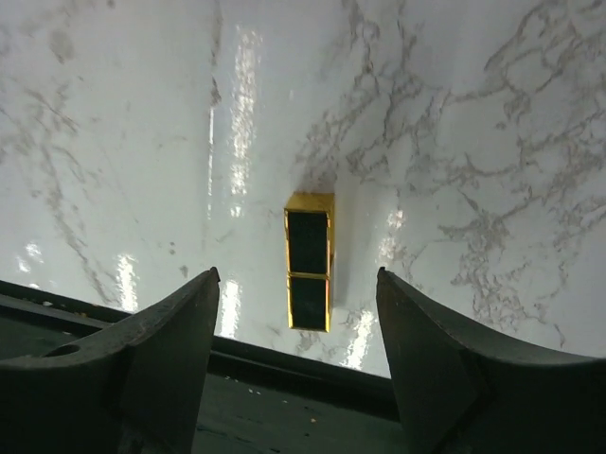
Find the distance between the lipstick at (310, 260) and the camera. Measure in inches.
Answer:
about 7.4 inches
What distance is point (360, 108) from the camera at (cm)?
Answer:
about 17.2 centimetres
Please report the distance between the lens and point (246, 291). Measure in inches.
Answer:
about 9.1 inches
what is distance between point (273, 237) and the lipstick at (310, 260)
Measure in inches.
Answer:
about 1.3 inches
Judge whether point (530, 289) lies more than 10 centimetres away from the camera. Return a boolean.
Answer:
true
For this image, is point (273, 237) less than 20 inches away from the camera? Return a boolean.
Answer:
true
